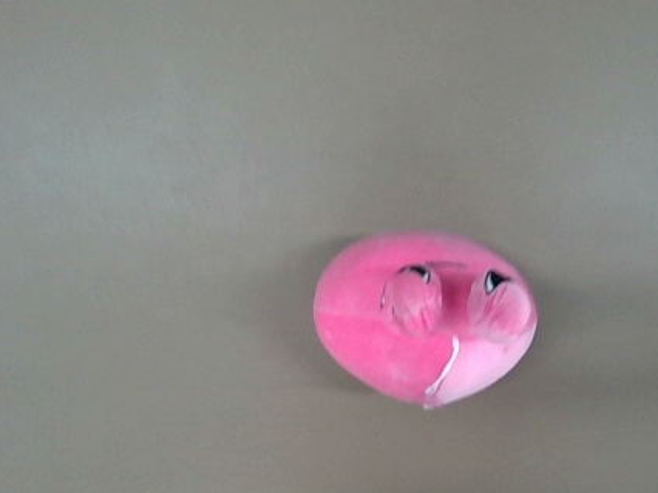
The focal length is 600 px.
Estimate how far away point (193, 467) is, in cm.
60.7
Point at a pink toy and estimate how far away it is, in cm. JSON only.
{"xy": [427, 314], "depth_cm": 41.8}
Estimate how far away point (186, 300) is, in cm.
57.6
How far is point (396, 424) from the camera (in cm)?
61.4
